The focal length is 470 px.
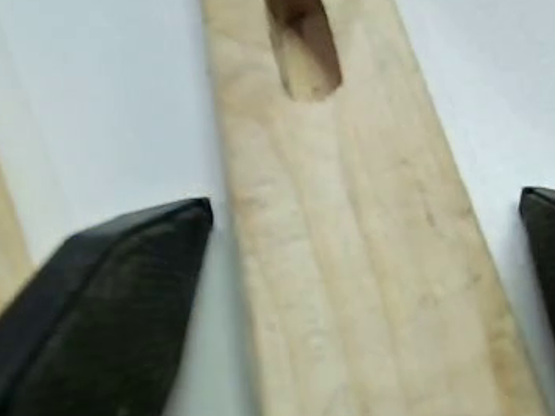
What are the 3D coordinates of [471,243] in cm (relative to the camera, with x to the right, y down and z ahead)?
(3.2, 0.6, 7.5)

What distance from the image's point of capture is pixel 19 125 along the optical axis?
0.120m

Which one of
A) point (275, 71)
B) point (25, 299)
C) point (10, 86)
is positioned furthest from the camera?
point (10, 86)

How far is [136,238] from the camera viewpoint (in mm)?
78

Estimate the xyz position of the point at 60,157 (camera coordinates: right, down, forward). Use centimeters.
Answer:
(-5.0, -1.2, 11.6)

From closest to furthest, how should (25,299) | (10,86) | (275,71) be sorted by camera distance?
(25,299)
(275,71)
(10,86)

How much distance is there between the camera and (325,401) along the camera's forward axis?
0.225ft

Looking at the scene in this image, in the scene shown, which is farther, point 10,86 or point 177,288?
point 10,86

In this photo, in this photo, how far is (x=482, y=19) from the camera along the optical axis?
11.0 centimetres

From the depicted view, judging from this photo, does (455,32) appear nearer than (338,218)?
No

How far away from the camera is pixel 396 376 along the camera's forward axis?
0.068 metres

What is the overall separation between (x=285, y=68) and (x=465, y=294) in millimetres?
57

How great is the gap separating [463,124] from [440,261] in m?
0.043

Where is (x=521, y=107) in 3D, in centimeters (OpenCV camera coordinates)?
(5.5, -2.3, 10.1)

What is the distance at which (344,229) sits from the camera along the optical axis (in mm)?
77

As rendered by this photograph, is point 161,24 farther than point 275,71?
Yes

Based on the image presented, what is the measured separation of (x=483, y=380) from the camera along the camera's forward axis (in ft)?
0.215

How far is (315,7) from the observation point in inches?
3.96

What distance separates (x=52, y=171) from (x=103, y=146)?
0.50 inches

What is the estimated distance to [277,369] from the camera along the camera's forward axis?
7.2cm

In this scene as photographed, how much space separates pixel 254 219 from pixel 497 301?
4.1 cm

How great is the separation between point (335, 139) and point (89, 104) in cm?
6.8

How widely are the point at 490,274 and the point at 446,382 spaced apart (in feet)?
0.061
